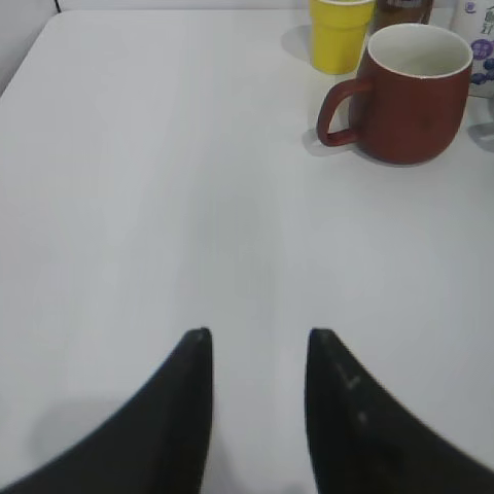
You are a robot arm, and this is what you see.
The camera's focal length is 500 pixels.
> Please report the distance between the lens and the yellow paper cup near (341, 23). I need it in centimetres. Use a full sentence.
The yellow paper cup near (341, 23) is at a depth of 46.5 centimetres.
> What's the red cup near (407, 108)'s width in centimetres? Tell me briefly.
The red cup near (407, 108) has a width of 8.5 centimetres.
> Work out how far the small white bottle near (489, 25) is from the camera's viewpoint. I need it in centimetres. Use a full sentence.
Seen from the camera, the small white bottle near (489, 25) lies at a depth of 42.8 centimetres.
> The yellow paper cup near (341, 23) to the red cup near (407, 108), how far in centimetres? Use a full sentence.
The yellow paper cup near (341, 23) and the red cup near (407, 108) are 13.8 centimetres apart.
